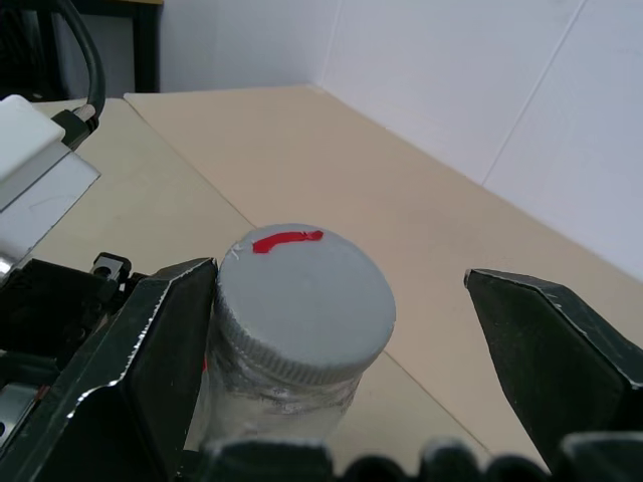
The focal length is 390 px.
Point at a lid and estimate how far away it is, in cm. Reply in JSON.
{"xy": [307, 307], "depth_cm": 8.4}
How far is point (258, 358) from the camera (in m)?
0.080
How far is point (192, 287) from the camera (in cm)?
7.9
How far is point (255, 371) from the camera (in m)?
0.084
